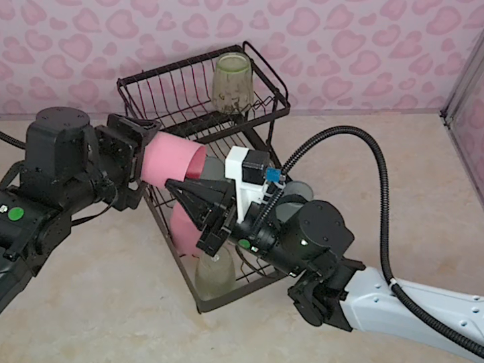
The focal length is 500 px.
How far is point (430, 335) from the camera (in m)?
0.52
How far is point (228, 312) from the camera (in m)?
0.90
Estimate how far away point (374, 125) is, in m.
1.22
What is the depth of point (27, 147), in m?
0.52
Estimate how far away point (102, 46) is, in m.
1.11
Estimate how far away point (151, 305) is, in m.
0.92
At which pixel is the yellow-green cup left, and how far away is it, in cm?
(232, 72), 91.2 cm
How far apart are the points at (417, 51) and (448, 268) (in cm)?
48.1
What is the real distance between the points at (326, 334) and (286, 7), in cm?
64.8
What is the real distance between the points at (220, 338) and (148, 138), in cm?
43.9
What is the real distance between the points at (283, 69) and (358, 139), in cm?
59.7
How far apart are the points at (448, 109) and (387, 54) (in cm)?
24.4
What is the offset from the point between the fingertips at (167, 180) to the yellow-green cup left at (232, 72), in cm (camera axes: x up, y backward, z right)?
18.6, -25.2, 10.9
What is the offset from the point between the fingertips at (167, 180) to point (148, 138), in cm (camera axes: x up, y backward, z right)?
5.5, 2.2, -2.4
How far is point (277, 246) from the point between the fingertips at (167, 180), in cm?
16.3
